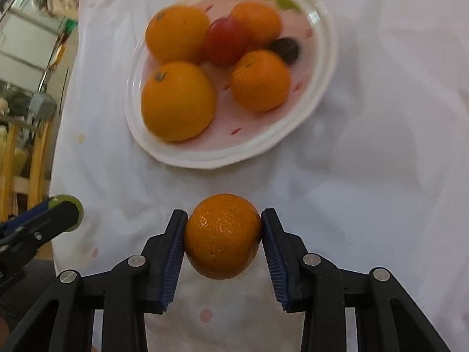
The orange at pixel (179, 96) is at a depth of 15.6 centimetres.
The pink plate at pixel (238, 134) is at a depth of 17.5 centimetres.
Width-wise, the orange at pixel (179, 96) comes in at 5.7 centimetres.
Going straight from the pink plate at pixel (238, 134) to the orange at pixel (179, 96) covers 5.2 centimetres.
